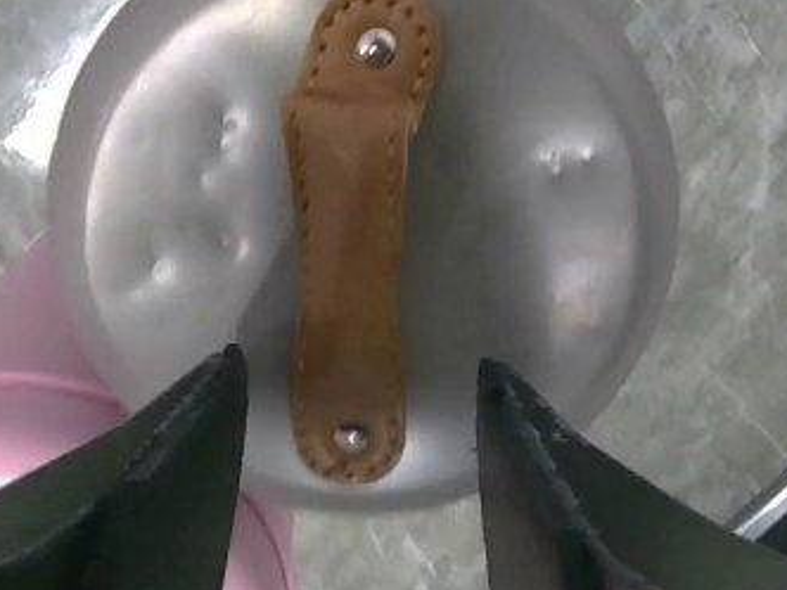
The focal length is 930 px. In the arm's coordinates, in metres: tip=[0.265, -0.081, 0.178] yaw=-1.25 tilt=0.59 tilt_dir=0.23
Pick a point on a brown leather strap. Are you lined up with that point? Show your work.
Brown leather strap: at (349, 112)
Going straight down, the gripper lands at: (360, 376)
Error right in the image ≈ -0.002 m
Error up in the image ≈ 0.043 m
Image right, in the arm's axes = (cos(yaw), sin(yaw)) = (cos(-1.25), sin(-1.25)) = (0.315, -0.949)
Image up, in the arm's axes = (-sin(yaw), cos(yaw)) = (0.949, 0.315)
Move = error right × image right + error up × image up = -0.002 × (0.315, -0.949) + 0.043 × (0.949, 0.315) = (0.040, 0.015) m
Target = tip + move = (0.265, -0.081) + (0.040, 0.015) = (0.305, -0.066) m
Distance to move = √(0.040² + 0.015²) = 0.043 m
Lined up (within 0.02 m)? 0.043 ≥ 0.02, so no
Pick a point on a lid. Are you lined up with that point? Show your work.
Lid: at (539, 188)
Going straight down, the gripper lands at: (360, 376)
Error right in the image ≈ 0.029 m
Error up in the image ≈ 0.029 m
Image right, in the arm's axes = (cos(yaw), sin(yaw)) = (cos(-1.25), sin(-1.25)) = (0.315, -0.949)
Image up, in the arm's axes = (-sin(yaw), cos(yaw)) = (0.949, 0.315)
Move = error right × image right + error up × image up = 0.029 × (0.315, -0.949) + 0.029 × (0.949, 0.315) = (0.037, -0.018) m
Target = tip + move = (0.265, -0.081) + (0.037, -0.018) = (0.302, -0.099) m
Distance to move = √(0.037² + (-0.018)²) = 0.041 m
Lined up (within 0.02 m)? 0.041 ≥ 0.02, so no
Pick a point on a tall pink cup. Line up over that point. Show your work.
Tall pink cup: at (3, 392)
Going straight down, the gripper lands at: (360, 376)
Error right in the image ≈ -0.067 m
Error up in the image ≈ -0.014 m
Image right, in the arm's axes = (cos(yaw), sin(yaw)) = (cos(-1.25), sin(-1.25)) = (0.315, -0.949)
Image up, in the arm's axes = (-sin(yaw), cos(yaw)) = (0.949, 0.315)
Move = error right × image right + error up × image up = -0.067 × (0.315, -0.949) + (-0.014) × (0.949, 0.315) = (-0.034, 0.059) m
Target = tip + move = (0.265, -0.081) + (-0.034, 0.059) = (0.231, -0.022) m
Distance to move = √((-0.034)² + 0.059²) = 0.068 m
Lined up before the move (within 0.02 m)? 0.068 ≥ 0.02, so no
